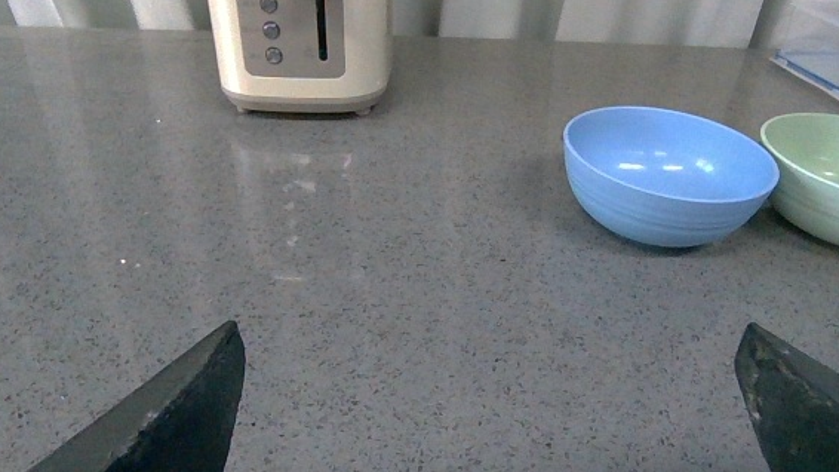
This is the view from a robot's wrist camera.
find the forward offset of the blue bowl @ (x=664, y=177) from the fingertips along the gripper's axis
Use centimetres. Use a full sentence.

For the fingertips to be even with the blue bowl @ (x=664, y=177), the arm must advance 31.8 centimetres.

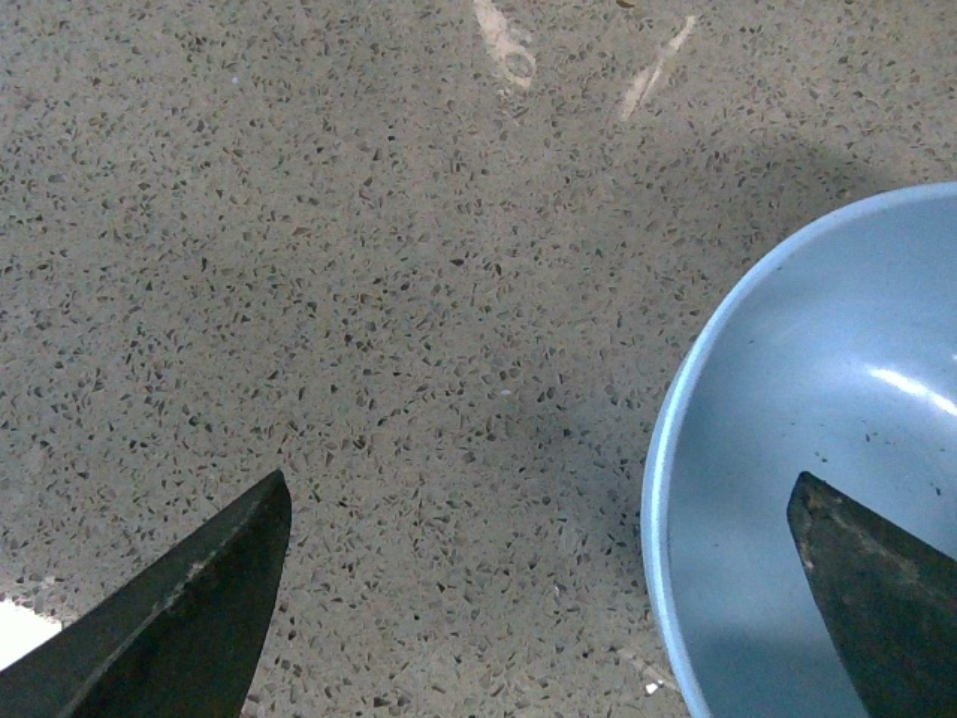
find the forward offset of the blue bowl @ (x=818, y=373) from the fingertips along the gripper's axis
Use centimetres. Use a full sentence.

For the fingertips to be even with the blue bowl @ (x=818, y=373), the arm must advance 6.3 centimetres.

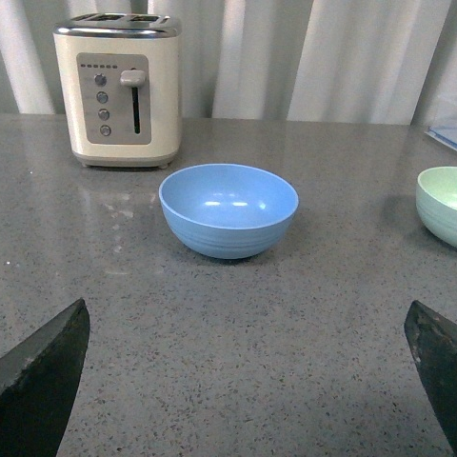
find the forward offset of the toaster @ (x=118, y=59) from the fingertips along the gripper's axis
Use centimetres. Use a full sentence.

For the fingertips to be even with the toaster @ (x=118, y=59), the arm must advance 41.2 centimetres.

